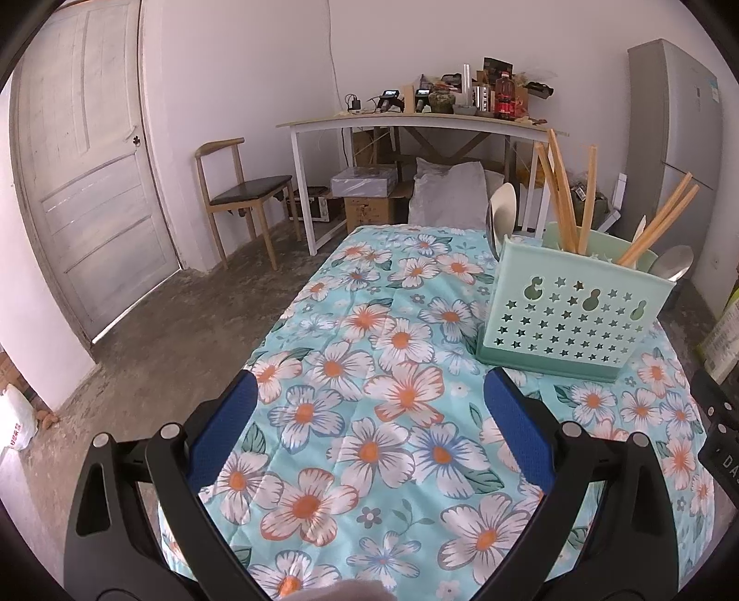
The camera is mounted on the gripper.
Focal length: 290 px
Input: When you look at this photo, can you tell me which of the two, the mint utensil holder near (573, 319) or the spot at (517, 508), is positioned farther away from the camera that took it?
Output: the mint utensil holder near (573, 319)
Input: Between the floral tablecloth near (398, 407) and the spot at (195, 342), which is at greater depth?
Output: the spot at (195, 342)
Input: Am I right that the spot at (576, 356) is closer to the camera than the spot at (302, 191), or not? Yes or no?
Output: yes
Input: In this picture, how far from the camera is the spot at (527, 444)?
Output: roughly 6.9 centimetres
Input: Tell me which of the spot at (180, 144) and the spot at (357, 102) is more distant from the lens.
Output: the spot at (357, 102)
